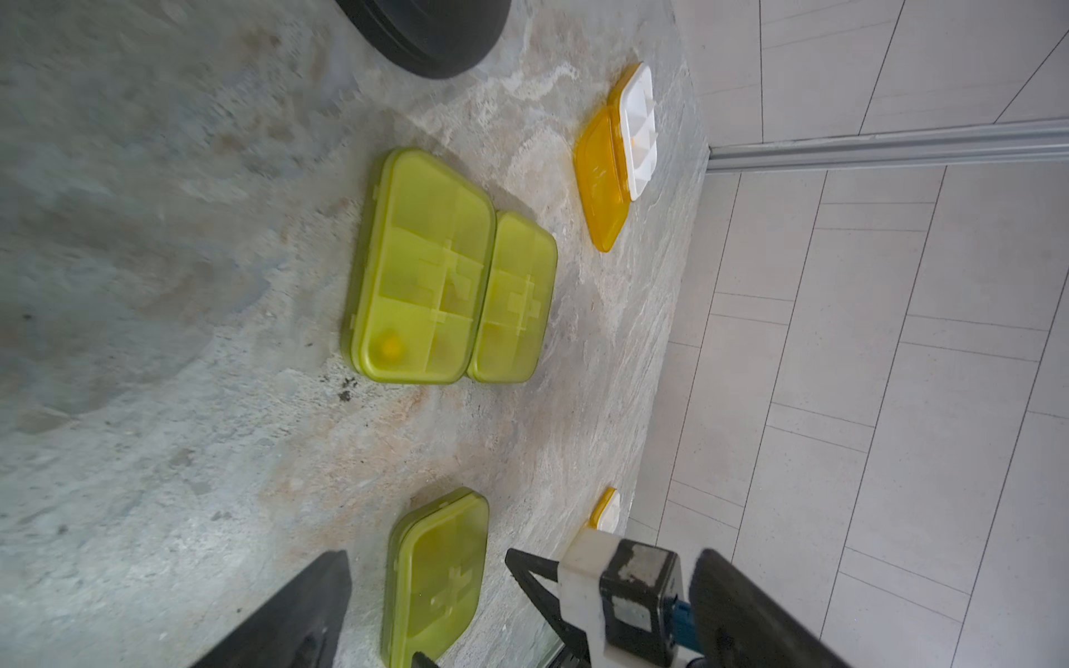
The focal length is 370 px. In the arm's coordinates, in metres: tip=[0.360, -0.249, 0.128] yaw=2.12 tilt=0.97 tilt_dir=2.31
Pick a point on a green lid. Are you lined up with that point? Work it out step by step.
Green lid: pixel (514, 318)
Where the gripper would land if lowered straight down: (301, 431)
Offset right in the image ≈ 0.116 m
Offset up in the image ≈ 0.025 m
Image right, in the arm's axes = (cos(yaw), sin(yaw)) = (cos(2.12), sin(2.12)) = (-0.522, 0.853)
Image up, in the arm's axes = (-sin(yaw), cos(yaw)) = (-0.853, -0.522)
Move = offset right × image right + offset up × image up = 0.116 × (-0.522, 0.853) + 0.025 × (-0.853, -0.522) = (-0.082, 0.086) m
Goal = tip + move = (0.360, -0.249) + (-0.082, 0.086) = (0.278, -0.163) m
Length of the move = √((-0.082)² + 0.086²) = 0.119 m
Lined up (within 0.02 m)? 0.119 ≥ 0.02, so no
